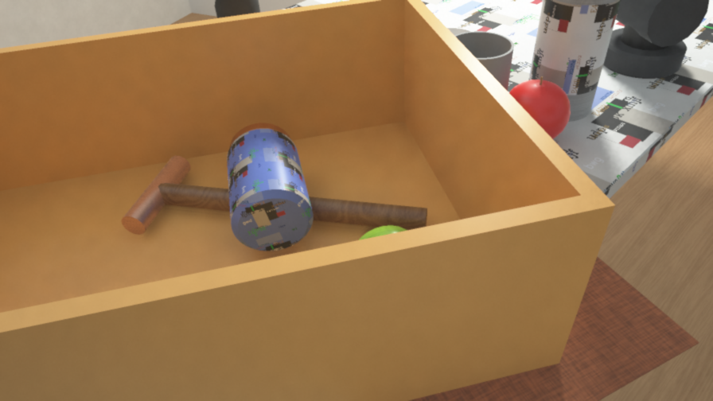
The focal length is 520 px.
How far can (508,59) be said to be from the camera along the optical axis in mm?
625

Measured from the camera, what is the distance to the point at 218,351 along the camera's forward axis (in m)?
0.313

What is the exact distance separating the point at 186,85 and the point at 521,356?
0.463m

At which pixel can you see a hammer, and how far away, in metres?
[219,200], 0.567 metres

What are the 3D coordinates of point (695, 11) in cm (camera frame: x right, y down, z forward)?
(46.7, -26.0, 71.4)

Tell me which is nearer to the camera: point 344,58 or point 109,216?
point 109,216

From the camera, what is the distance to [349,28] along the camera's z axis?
607mm

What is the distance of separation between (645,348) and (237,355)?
0.330m

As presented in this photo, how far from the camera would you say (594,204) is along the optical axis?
31.2 centimetres

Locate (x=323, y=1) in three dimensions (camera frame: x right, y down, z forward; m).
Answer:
(-0.069, -0.419, 1.091)

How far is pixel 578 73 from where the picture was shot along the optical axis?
647 millimetres

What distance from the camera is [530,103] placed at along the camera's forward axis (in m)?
0.611

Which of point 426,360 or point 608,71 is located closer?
point 426,360

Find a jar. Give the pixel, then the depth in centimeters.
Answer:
(266, 188), 48.2 centimeters

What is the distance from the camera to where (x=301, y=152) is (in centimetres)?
66.4

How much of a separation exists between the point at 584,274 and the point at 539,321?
0.050 metres

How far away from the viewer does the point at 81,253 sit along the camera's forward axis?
54.5cm

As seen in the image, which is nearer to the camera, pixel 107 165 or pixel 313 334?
pixel 313 334

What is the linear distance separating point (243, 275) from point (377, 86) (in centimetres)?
43.2
